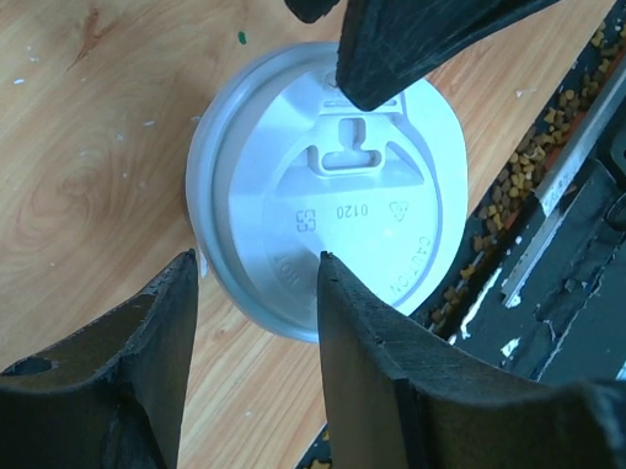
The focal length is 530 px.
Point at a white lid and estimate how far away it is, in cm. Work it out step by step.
Pixel: (319, 176)
Opposite edges: (193, 225), (464, 147)
Apparent span = sqrt((464 - 193)^2 + (225 - 147)^2) = 282 px
Actual span ≈ 8.4 cm
Distance = focal length * actual span / apparent span = 530 * 8.4 / 282 = 15.8 cm
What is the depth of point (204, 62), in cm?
24.1
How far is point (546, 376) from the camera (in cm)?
31.0
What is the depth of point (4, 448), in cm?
4.2
